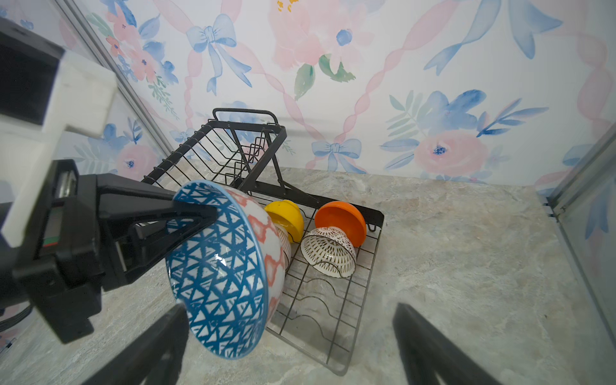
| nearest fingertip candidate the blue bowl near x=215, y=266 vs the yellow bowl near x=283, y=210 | blue bowl |
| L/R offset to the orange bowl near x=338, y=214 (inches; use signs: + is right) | 4 |
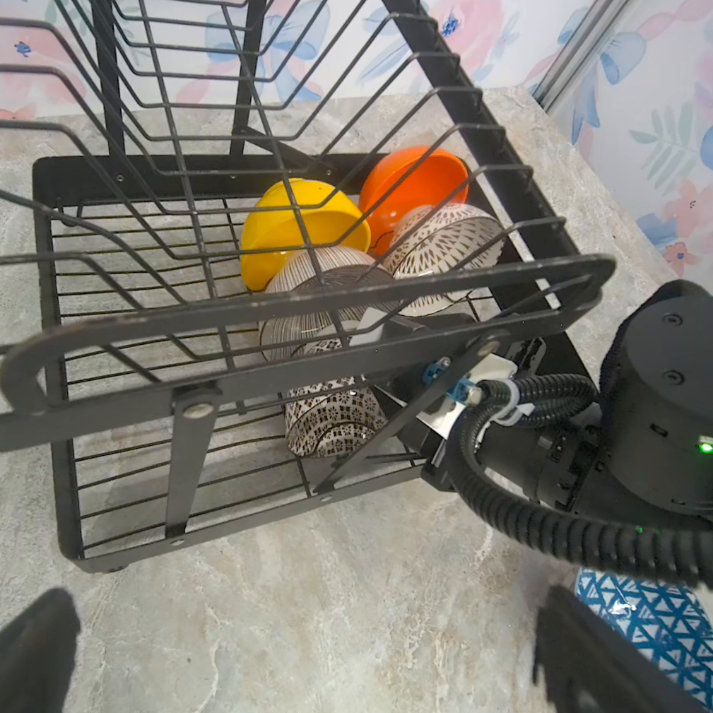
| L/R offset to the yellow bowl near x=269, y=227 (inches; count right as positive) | -1 |
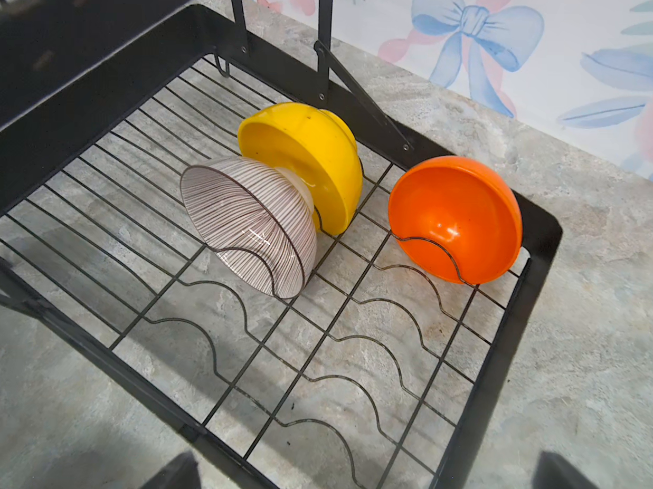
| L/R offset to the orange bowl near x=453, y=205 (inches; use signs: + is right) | 3 |
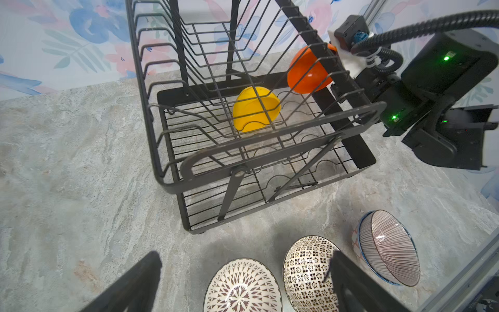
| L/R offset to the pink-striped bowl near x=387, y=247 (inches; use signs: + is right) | 11 |
